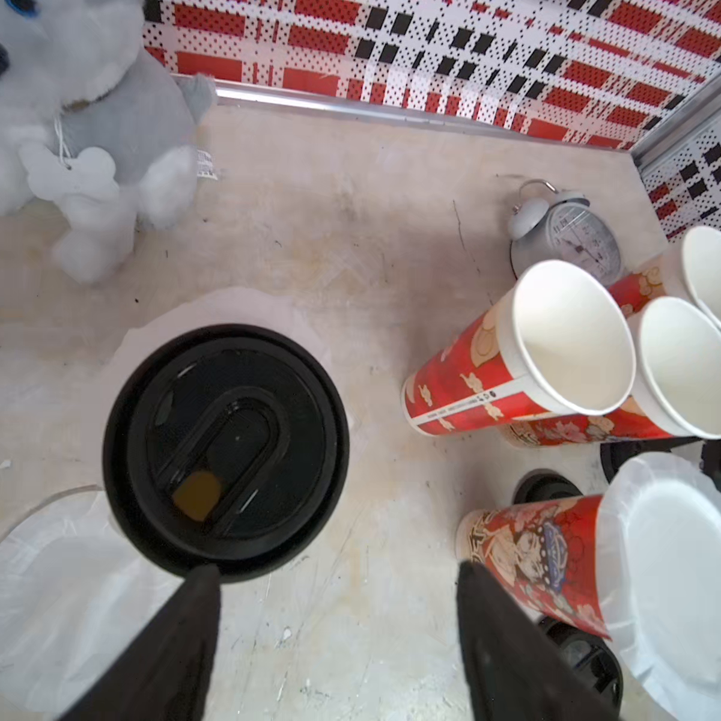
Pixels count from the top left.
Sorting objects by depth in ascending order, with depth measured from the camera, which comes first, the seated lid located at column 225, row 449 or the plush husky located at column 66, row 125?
The seated lid.

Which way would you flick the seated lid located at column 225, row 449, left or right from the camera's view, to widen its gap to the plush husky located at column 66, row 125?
Right.

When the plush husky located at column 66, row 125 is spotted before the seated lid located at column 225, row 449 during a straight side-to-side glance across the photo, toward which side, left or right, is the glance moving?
Right.

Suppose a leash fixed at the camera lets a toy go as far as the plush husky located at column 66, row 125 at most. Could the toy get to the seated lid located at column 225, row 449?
Yes.

